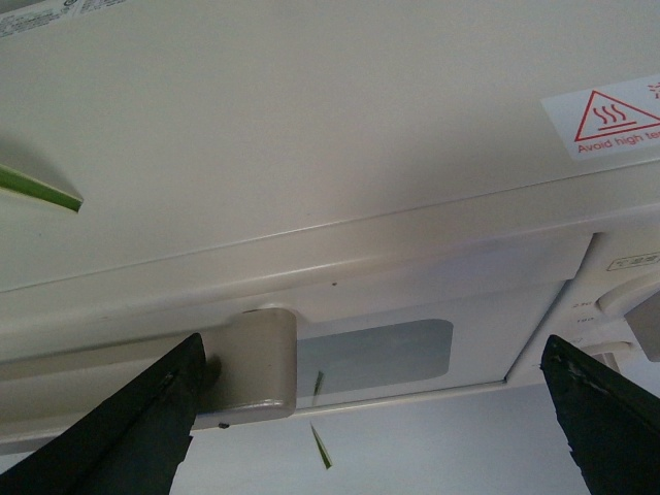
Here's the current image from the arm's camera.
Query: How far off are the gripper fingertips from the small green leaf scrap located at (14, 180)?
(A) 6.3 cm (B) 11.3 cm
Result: (B)
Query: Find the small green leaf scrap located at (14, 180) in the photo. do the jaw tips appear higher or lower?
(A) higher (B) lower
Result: (B)
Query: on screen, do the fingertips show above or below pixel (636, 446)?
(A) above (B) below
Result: (A)
